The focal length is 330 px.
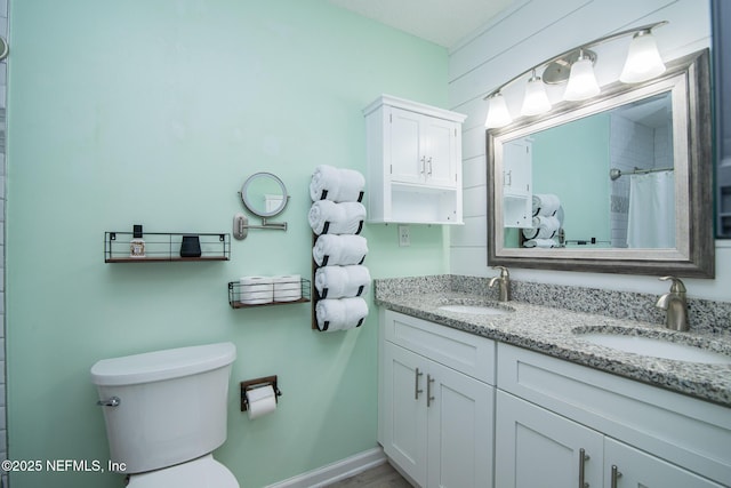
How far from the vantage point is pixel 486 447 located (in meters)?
1.23

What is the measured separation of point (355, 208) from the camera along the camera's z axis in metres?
1.58

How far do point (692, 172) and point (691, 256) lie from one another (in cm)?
29

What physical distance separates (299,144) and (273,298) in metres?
0.77

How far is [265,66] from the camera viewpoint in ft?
5.17

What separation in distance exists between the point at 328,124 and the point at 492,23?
112cm

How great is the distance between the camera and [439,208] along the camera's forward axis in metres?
2.03

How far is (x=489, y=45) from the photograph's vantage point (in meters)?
1.91

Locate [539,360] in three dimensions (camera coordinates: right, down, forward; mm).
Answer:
(558, 373, 1062)

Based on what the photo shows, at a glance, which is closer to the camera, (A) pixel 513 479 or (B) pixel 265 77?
(A) pixel 513 479

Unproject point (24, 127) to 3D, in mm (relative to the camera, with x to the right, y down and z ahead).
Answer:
(-1194, -408, 1162)

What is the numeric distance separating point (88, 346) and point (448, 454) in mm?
1479

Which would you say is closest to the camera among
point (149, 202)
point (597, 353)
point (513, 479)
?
point (597, 353)

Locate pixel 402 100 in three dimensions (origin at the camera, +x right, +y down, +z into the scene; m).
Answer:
(0.19, -0.74, 1.71)

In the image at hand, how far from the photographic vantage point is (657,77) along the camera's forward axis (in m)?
1.24

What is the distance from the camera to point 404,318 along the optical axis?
5.49 ft

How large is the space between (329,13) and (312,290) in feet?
4.78

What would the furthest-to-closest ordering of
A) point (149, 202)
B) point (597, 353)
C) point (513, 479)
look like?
point (149, 202) → point (513, 479) → point (597, 353)

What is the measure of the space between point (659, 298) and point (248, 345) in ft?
5.39

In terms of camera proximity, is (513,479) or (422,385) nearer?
(513,479)

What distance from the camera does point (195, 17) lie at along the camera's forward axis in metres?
1.43

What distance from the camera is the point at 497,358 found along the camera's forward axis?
1.20 m

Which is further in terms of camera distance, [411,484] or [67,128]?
[411,484]
